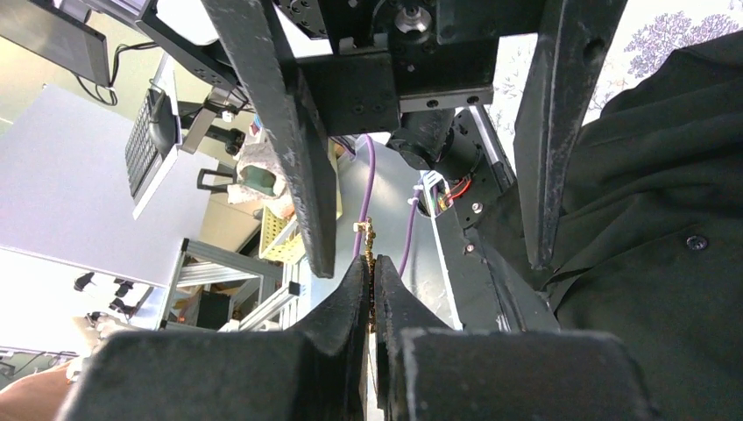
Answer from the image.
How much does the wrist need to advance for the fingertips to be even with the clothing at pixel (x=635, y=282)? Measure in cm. The axial distance from the jaws to the clothing at pixel (x=635, y=282) is 7.7 cm.
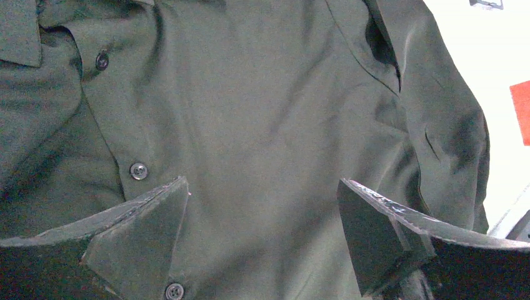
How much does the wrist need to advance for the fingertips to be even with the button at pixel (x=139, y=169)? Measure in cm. The axial distance from the jaws to the button at pixel (x=139, y=169) is 3.6 cm.
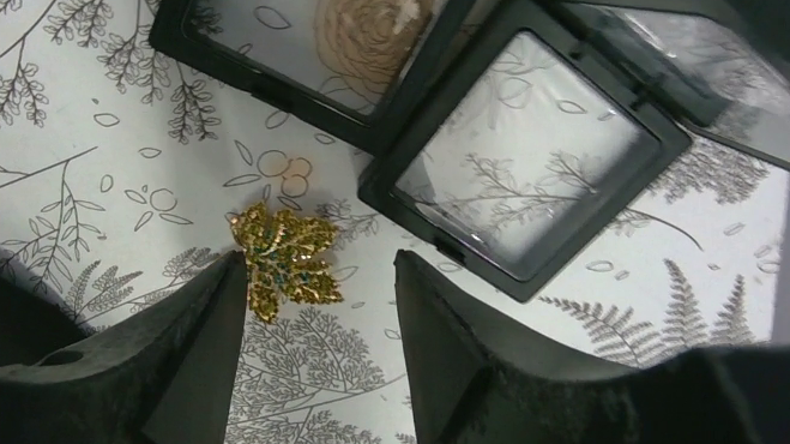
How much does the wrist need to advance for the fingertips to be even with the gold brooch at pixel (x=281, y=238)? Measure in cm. The axial distance from the jaws to the gold brooch at pixel (x=281, y=238) is 1.3 cm.
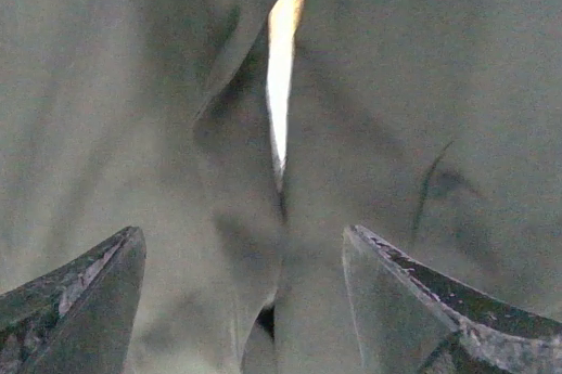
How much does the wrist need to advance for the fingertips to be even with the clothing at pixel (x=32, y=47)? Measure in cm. The axial distance from the jaws to the clothing at pixel (x=32, y=47) is 9.7 cm.
